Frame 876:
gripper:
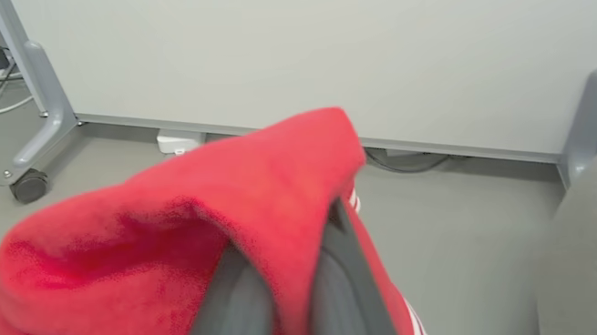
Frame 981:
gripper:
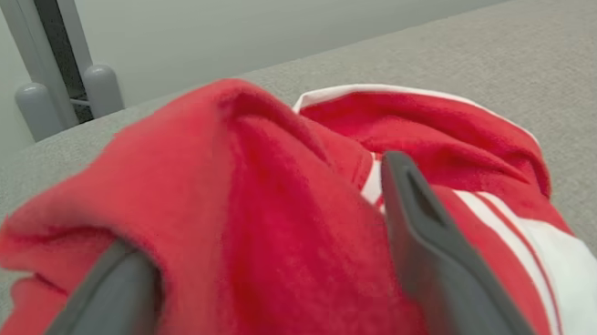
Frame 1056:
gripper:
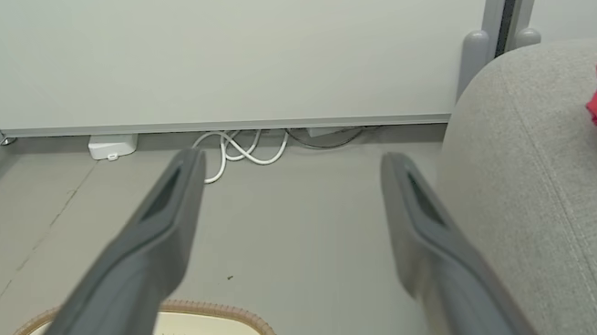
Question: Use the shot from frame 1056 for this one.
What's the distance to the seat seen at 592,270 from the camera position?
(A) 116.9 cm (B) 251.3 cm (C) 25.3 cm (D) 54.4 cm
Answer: (C)

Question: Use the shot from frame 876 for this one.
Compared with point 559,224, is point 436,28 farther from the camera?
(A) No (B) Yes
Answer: (B)

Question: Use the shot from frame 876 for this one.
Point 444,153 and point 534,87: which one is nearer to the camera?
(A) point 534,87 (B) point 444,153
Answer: (A)

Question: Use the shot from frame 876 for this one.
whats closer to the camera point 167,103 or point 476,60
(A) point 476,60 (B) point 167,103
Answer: (A)

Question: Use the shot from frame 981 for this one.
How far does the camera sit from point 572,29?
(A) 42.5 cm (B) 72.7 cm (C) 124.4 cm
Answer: (A)

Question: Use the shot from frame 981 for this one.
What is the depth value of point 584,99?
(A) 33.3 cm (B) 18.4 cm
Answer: (A)

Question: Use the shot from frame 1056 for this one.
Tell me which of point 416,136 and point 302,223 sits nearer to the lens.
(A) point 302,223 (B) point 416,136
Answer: (A)

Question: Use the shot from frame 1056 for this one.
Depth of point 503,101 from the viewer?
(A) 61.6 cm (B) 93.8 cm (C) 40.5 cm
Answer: (C)

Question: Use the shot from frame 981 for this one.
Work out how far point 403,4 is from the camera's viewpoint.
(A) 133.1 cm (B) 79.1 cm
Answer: (B)

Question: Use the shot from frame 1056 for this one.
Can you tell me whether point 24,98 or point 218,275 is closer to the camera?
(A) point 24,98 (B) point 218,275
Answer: (B)

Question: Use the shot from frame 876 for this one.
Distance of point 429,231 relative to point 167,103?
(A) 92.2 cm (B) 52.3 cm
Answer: (B)

